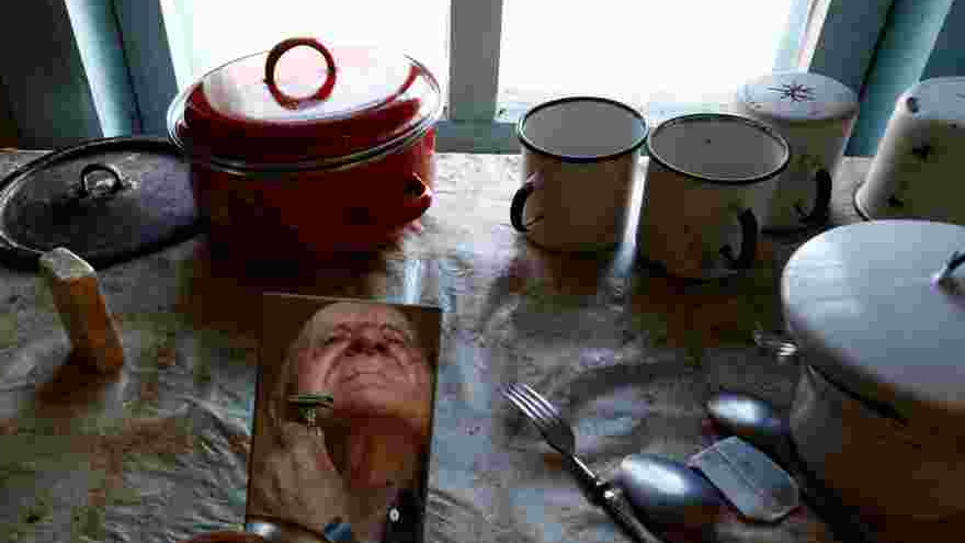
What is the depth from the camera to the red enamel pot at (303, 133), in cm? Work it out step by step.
Opposite edges: (167, 121), (438, 121)
True span parallel to the image plane ≈ 24.7 cm
Span in pixels = 438 - 167 = 271 px
Focal length ≈ 830 px
Distance from the camera = focal length * true span / span in pixels = 830 * 24.7 / 271 = 75.6 cm
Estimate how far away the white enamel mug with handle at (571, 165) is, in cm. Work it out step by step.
Opposite edges: (579, 95), (579, 253)
True span parallel to the image plane ≈ 15.4 cm
Span in pixels = 253 - 95 = 158 px
Distance from the camera = focal length * true span / span in pixels = 830 * 15.4 / 158 = 80.9 cm
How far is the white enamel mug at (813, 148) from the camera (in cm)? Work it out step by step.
Opposite edges: (795, 70), (795, 231)
True span parallel to the image plane ≈ 15.2 cm
Span in pixels = 231 - 70 = 161 px
Distance from the camera = focal length * true span / span in pixels = 830 * 15.2 / 161 = 78.4 cm
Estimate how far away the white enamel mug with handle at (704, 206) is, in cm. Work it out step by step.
Opposite edges: (708, 112), (708, 279)
True span parallel to the image plane ≈ 15.4 cm
Span in pixels = 279 - 112 = 167 px
Distance from the camera = focal length * true span / span in pixels = 830 * 15.4 / 167 = 76.5 cm
